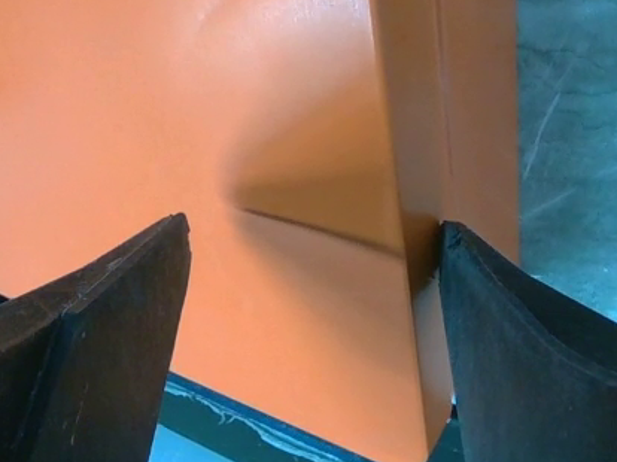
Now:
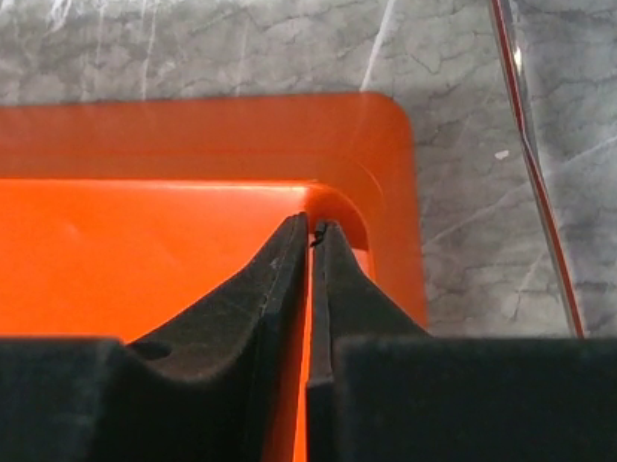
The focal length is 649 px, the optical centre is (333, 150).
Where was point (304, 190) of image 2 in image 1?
moved
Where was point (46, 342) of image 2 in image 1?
on the gripper
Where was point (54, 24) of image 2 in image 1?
out of view
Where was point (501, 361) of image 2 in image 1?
on the gripper
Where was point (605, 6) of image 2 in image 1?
out of view
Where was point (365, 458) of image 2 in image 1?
on the gripper
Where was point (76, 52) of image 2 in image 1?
out of view
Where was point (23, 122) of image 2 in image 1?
out of view
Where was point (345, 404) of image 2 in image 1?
on the gripper
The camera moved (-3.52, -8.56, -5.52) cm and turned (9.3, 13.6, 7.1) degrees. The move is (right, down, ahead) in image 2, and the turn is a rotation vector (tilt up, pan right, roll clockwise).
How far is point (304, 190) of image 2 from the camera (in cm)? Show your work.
In image 1: it moved, so can't triangulate
Estimated depth ≈ 15.5 cm
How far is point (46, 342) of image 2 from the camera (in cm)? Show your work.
In image 1: it moves with the camera, so can't triangulate
Estimated depth ≈ 3.3 cm
